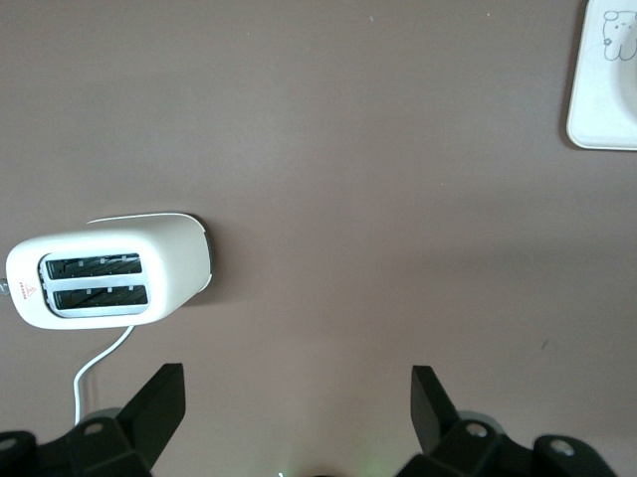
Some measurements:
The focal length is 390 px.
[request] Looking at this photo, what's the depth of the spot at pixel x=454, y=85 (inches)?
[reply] around 22.1 in
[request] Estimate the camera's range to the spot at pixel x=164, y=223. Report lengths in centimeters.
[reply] around 56.1 cm
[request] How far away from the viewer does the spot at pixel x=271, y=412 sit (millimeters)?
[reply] around 687 mm
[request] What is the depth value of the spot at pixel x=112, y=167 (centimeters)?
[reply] around 62.1 cm
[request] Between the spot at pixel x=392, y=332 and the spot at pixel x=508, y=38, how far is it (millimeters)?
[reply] around 475 mm
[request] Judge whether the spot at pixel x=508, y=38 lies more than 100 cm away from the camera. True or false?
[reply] false
